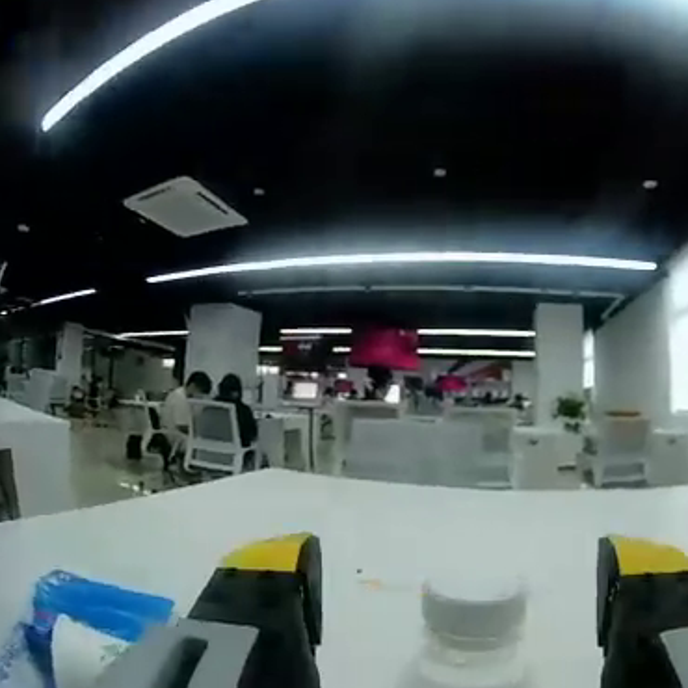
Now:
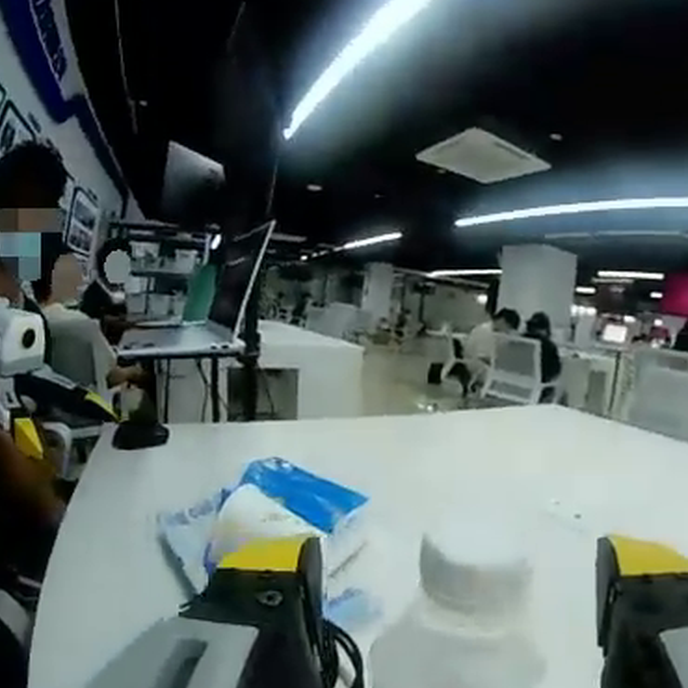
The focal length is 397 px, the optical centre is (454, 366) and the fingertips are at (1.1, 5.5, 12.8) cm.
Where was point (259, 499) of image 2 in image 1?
[86, 631]
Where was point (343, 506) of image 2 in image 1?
[156, 616]
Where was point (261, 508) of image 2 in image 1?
[93, 642]
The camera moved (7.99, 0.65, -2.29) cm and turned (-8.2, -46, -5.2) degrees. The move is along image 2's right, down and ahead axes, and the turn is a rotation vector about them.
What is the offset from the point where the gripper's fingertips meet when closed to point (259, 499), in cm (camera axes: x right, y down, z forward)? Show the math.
In image 1: (86, 631)
Lens distortion: too large to triangulate
Estimated depth ≈ 26.9 cm
Right of the camera ≈ -15.3 cm
Down from the camera ≈ 10.4 cm
Offset = (right, down, depth) − fingertips = (-15.3, 10.4, 26.9) − (1.1, 5.5, 12.8) = (-16.4, 4.9, 14.1) cm
Between the fingers? no
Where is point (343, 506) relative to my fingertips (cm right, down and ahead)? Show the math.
In image 1: (156, 616)
Lens distortion: too large to triangulate
Estimated depth ≈ 33.9 cm
Right of the camera ≈ -10.3 cm
Down from the camera ≈ 13.0 cm
Offset = (right, down, depth) − fingertips = (-10.3, 13.0, 33.9) − (1.1, 5.5, 12.8) = (-11.4, 7.5, 21.1) cm
Between the fingers? no
